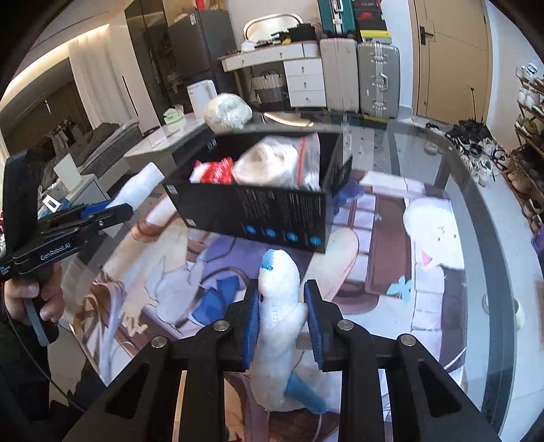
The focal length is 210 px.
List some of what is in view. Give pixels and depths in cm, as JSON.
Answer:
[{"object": "foam", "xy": [139, 182], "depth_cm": 18.2}, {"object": "plush toy", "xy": [277, 306], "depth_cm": 10.2}]

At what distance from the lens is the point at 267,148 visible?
0.186m

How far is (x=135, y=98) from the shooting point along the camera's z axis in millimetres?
2090

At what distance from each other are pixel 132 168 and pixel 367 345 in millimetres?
1486

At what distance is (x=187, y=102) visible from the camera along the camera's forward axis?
200.1 cm

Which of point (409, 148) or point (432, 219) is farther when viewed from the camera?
point (409, 148)

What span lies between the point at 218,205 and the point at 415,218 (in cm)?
21.9

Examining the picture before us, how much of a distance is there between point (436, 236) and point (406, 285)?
80 millimetres

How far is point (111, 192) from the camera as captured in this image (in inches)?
52.95

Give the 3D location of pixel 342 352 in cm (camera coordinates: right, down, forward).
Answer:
(2.3, 4.4, 6.8)

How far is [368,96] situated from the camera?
1.345m

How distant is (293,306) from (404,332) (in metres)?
0.106

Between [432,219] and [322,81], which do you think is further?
[322,81]

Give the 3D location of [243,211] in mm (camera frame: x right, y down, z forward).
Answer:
(-36, -23, 193)

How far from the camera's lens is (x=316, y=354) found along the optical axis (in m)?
0.074

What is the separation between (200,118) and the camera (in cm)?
104.3

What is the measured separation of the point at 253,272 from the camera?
0.643 feet

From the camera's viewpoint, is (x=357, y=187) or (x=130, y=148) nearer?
(x=357, y=187)
